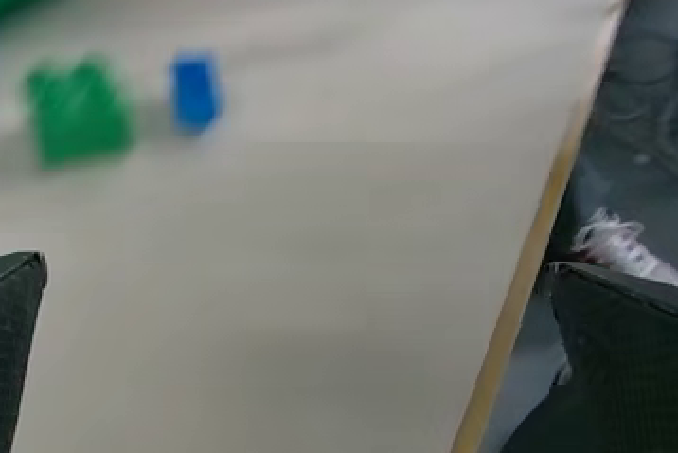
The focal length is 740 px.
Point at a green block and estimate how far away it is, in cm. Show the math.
Location: (80, 114)
Edges: (71, 68), (88, 155)
Size in the image = √((88 - 71)² + (155 - 68)²) = 89 px
Physical size ≈ 3.0 cm
Distance = focal length · physical size / size in the image = 740 · 3.0 / 89 = 24.9 cm
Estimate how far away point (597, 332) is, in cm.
9.2
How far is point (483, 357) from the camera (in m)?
0.185
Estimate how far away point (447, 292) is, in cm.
20.0
